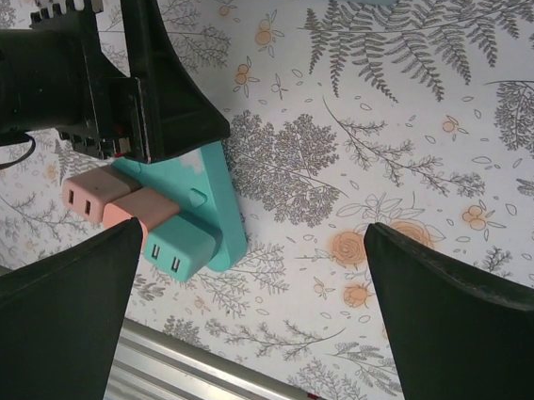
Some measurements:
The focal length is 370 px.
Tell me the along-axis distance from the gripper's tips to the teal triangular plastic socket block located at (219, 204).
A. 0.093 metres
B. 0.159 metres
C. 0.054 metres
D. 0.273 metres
A
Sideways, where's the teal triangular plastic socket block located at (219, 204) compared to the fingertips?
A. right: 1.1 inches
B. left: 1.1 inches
B
